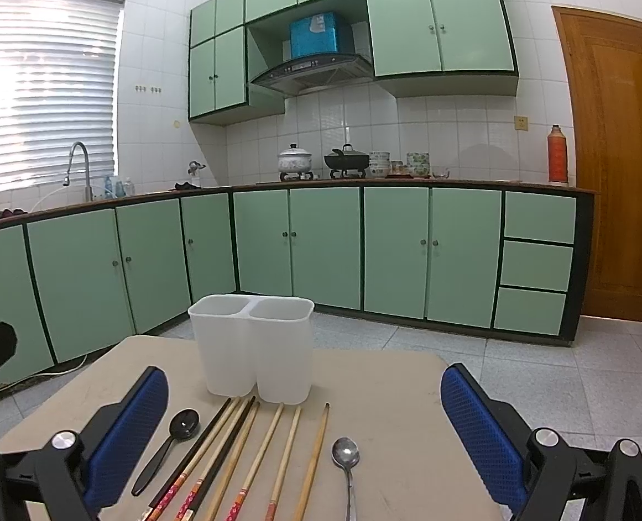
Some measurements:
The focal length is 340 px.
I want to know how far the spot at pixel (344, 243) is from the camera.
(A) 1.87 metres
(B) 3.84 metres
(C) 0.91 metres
(A) 1.87 metres
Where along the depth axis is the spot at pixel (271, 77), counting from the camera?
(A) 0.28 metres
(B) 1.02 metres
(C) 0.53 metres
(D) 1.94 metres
(D) 1.94 metres
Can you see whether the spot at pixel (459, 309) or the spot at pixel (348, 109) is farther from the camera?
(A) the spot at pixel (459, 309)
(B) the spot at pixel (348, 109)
(B) the spot at pixel (348, 109)
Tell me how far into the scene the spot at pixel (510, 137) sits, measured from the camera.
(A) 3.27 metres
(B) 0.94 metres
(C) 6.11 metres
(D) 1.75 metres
(D) 1.75 metres
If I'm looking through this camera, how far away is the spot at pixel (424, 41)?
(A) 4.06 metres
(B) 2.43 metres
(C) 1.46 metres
(C) 1.46 metres
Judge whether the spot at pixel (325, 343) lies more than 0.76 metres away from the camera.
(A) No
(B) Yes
(B) Yes
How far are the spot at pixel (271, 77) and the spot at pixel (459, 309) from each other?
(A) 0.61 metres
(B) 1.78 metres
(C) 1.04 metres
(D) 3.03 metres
(B) 1.78 metres
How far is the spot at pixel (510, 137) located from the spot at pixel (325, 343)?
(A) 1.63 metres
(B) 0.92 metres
(A) 1.63 metres
